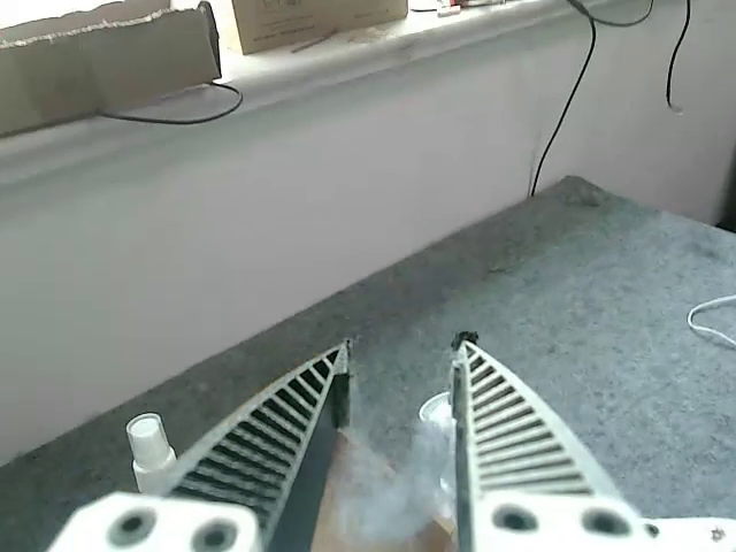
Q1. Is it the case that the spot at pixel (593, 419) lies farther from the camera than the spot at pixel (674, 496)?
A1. Yes.

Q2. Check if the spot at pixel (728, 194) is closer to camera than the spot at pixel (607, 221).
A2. No.

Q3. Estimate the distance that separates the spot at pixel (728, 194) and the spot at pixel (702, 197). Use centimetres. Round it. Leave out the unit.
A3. 14

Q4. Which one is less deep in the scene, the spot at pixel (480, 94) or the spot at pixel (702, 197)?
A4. spot at pixel (480, 94)

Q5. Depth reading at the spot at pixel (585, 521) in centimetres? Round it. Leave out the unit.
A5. 7

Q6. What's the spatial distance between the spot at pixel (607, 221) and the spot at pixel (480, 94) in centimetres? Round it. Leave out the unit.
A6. 23

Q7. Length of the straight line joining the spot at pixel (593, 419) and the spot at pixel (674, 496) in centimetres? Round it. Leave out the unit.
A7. 8

